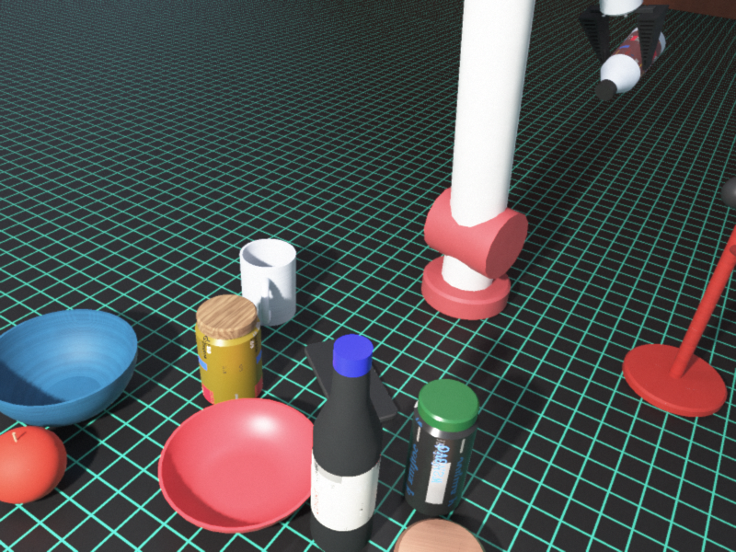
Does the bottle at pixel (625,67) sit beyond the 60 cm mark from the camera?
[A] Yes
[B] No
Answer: A
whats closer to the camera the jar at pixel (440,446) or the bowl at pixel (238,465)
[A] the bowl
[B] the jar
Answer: B
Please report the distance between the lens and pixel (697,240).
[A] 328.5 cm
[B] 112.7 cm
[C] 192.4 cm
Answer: B
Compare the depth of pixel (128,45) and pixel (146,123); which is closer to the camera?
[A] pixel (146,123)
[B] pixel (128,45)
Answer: A
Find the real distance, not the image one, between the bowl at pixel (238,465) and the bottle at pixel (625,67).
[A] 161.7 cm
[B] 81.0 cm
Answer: B
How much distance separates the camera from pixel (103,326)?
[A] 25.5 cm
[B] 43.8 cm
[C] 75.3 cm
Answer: C
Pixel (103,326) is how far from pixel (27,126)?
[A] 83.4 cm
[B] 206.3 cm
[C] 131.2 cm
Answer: A
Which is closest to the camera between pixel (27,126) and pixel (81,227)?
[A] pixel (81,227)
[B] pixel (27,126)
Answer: A
